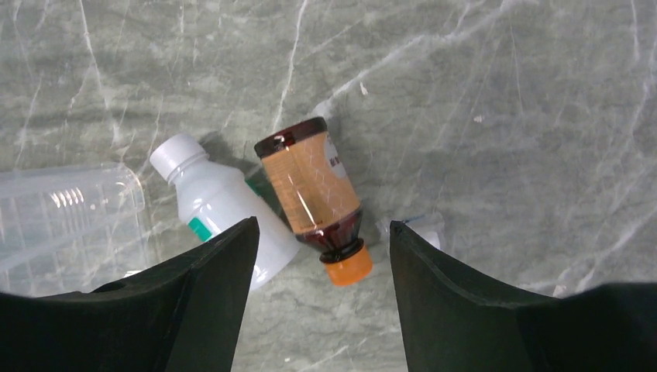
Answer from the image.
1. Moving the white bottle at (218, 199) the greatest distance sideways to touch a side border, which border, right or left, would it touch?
right
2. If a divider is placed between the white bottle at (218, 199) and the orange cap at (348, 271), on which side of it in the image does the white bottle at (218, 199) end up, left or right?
left
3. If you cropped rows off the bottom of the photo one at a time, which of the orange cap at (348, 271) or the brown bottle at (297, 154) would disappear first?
the orange cap
